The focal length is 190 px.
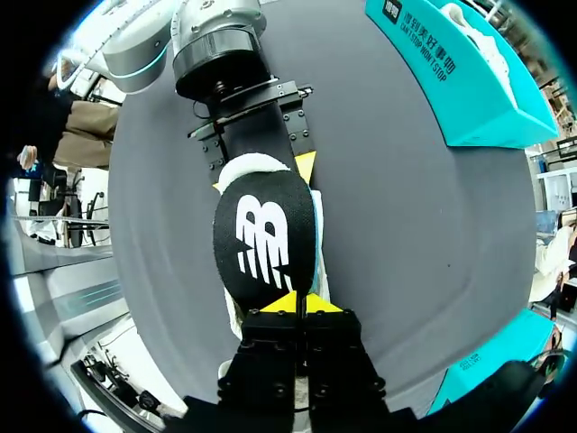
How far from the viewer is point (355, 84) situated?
208 millimetres

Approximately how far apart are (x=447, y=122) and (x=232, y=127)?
301mm

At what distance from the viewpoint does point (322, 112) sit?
0.213 m

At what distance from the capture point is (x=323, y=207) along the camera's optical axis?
21.6 centimetres

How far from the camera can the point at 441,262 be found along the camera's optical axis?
8.00 inches

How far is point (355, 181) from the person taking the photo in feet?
0.695

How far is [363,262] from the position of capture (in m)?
0.213

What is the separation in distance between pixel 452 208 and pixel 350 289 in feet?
0.584

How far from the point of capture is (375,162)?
209mm

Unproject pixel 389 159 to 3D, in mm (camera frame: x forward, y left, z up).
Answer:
(207, -108, 78)

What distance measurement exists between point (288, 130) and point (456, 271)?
0.285 m

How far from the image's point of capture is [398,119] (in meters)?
0.204

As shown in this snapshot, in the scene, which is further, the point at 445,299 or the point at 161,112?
the point at 161,112

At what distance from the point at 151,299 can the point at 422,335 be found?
46.4cm

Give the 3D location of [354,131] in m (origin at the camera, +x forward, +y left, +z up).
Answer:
(0.210, -0.065, 0.113)

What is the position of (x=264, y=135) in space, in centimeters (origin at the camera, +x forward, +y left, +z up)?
(21.9, 4.8, 10.9)

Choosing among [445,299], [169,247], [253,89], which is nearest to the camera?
[253,89]

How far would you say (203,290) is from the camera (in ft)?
0.762

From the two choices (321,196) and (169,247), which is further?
(169,247)

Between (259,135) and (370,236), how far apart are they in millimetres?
186

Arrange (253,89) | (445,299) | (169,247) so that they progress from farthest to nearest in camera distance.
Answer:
(169,247) > (445,299) > (253,89)

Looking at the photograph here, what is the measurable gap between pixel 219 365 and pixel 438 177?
1.480 ft
